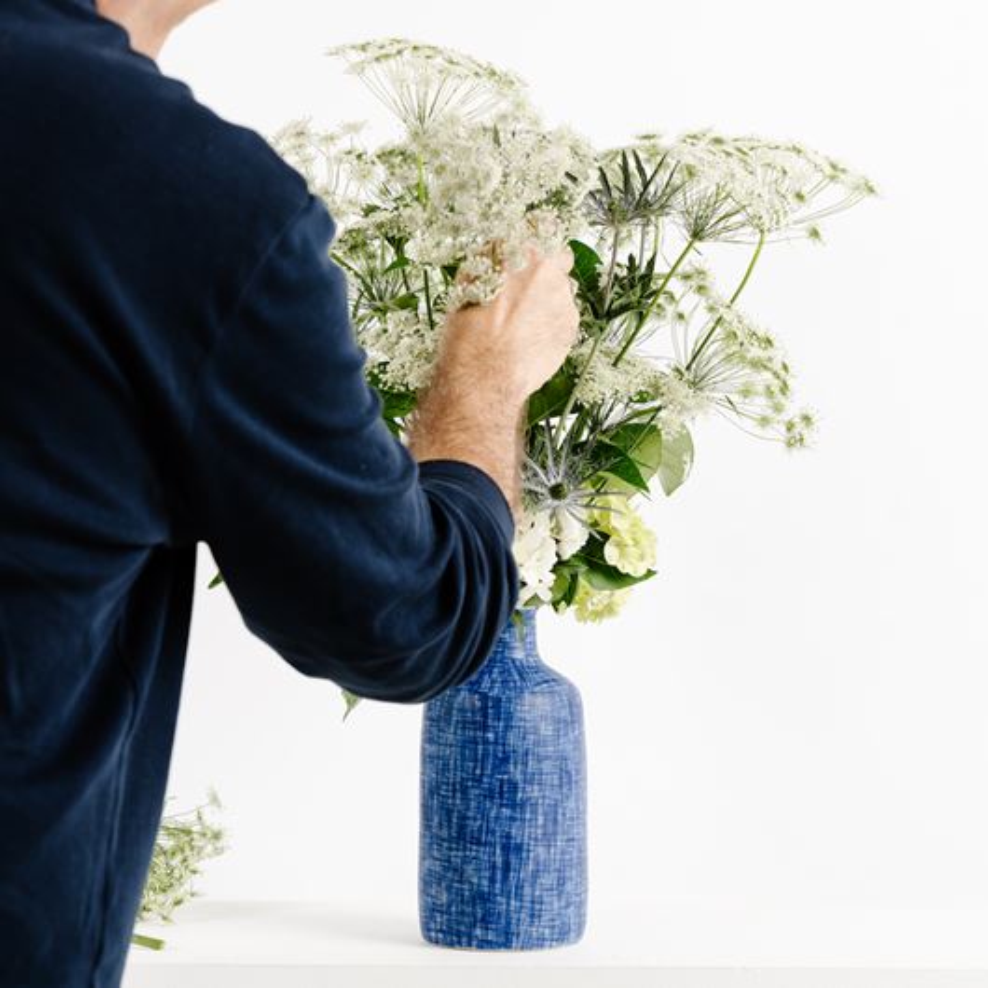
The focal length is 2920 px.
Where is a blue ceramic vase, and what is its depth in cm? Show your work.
Location: (506, 806)
Endpoints: (498, 947), (524, 612)
Span in pixels = sqrt((524 - 498)**2 + (947 - 612)**2) = 336 px
Real span ~ 29.4 cm
Depth = focal length * real span / span in pixels = 2920 * 29.4 / 336 = 255.5 cm
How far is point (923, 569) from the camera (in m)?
3.157
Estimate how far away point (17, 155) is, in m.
1.592
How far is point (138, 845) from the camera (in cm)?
170.5
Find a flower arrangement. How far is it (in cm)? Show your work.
Location: (617, 269)
Endpoints: (349, 45), (791, 448)
Span in pixels = sqrt((791 - 349)**2 + (448 - 45)**2) = 598 px
Real span ~ 49.6 cm
Depth = focal length * real span / span in pixels = 2920 * 49.6 / 598 = 242.2 cm
